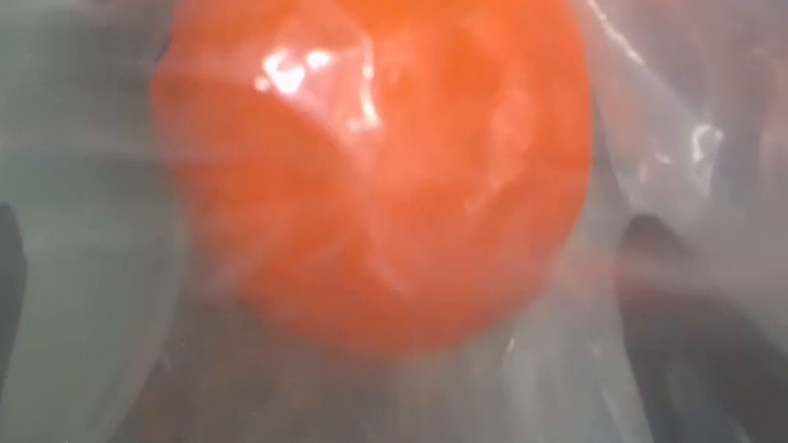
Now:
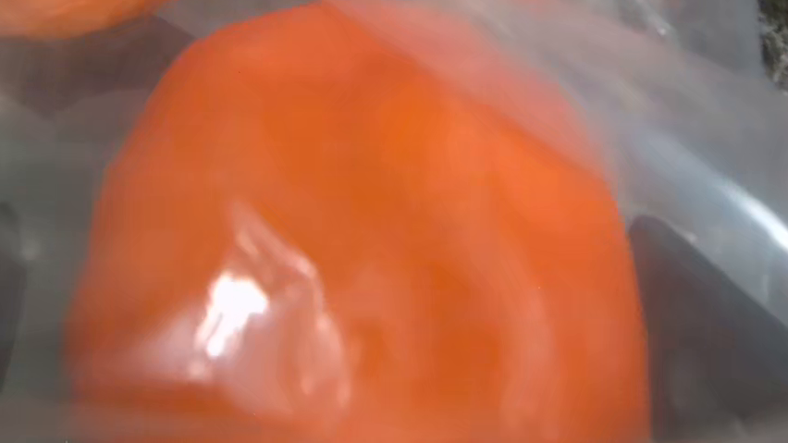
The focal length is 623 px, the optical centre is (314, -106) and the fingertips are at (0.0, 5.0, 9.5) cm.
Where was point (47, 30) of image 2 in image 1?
out of view
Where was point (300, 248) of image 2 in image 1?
[354, 16]
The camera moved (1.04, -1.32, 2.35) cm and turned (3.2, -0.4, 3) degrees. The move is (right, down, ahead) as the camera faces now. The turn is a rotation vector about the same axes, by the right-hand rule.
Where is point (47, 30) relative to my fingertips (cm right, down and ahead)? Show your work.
In image 1: out of view, so can't triangulate
Estimated depth ≈ 11.1 cm
Right of the camera = (x - centre x) · depth / focal length = (47 - 314) · 11.1 / 623 = -4.8 cm
Down from the camera = (y - centre y) · depth / focal length = (30 - (-106)) · 11.1 / 623 = 2.4 cm
From the fingertips = (right, down, depth) - fingertips = (-4.8, 2.4, 11.1) - (0.0, 5.0, 9.5) = (-4.8, -2.6, 1.6) cm
Between the fingers? no
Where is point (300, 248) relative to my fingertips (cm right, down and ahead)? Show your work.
In image 1: (354, 16)
Lens distortion: small
Without the rotation = (354, 16) rotated by (-3.2, 0.4, -3) degrees = (366, 50)
Disparity in y = 50 - 248 = -198 px
Pixels from centre = 50 - (-106) = 156 px
Depth = (focal length · move down - pixels from centre · move ahead) / disparity = (623 · (-1.32) - 156 · 2.35) / (-198) = (-822.36 - 366.6) / (-198) = -1188.96 / (-198) = 6.0 cm
Right of the camera ≈ -0.1 cm
Down from the camera ≈ 3.2 cm
From the fingertips = (right, down, depth) - fingertips = (-0.1, 3.2, 6.0) - (0.0, 5.0, 9.5) = (-0.1, -1.8, -3.5) cm
Between the fingers? no
